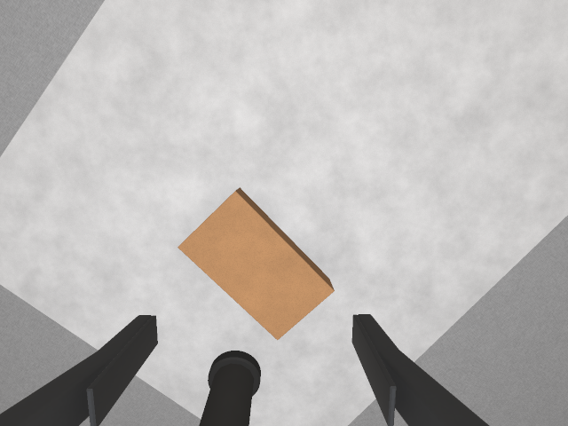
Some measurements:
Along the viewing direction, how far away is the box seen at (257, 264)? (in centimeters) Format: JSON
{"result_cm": 41.8}
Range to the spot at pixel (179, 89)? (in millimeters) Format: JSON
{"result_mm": 415}
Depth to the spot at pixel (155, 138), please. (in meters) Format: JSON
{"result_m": 0.427}
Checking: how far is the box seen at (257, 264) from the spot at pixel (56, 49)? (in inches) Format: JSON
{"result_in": 47.6}
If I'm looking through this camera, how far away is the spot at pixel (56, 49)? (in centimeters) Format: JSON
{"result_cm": 103.6}
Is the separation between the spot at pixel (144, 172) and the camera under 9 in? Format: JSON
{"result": false}
